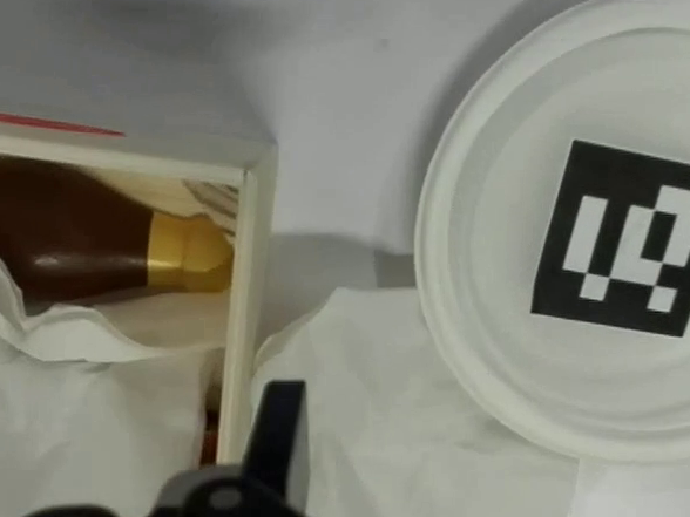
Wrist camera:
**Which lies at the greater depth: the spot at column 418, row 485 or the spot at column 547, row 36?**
the spot at column 418, row 485

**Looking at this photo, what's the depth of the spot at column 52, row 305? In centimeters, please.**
25.5cm

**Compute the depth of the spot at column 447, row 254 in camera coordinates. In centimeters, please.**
27.5cm

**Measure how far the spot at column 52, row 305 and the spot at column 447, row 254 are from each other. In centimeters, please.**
12.1cm

